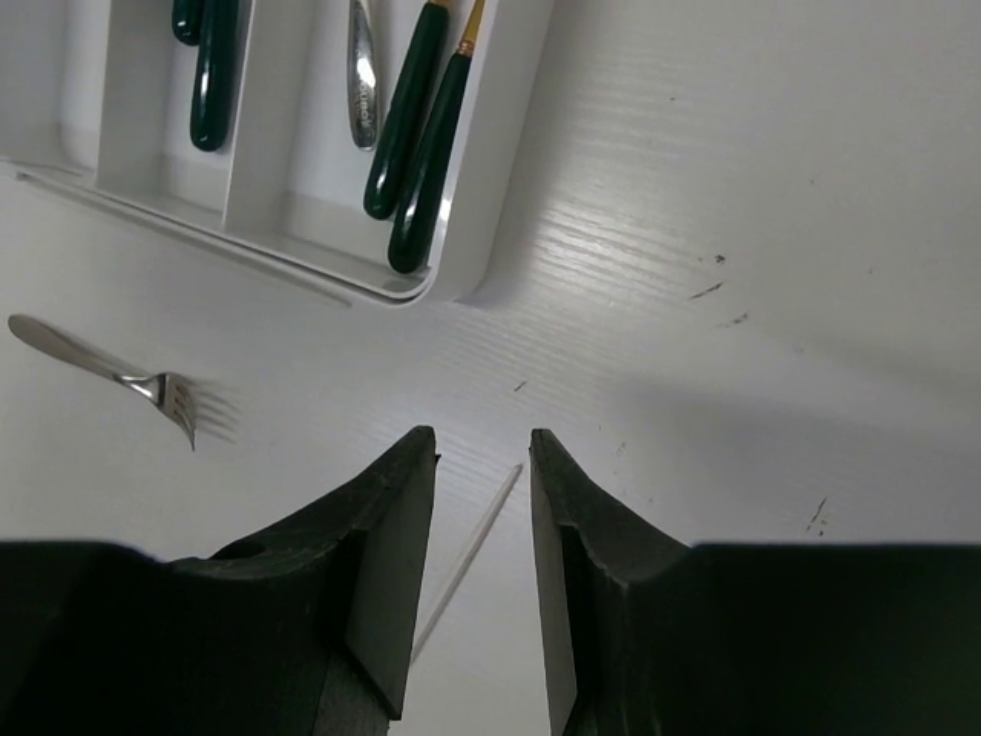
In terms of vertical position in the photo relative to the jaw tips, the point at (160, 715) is further down.
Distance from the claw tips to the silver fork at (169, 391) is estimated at 24.9 centimetres.
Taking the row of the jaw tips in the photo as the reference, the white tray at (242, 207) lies above it.
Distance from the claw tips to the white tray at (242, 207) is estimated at 16.2 centimetres.
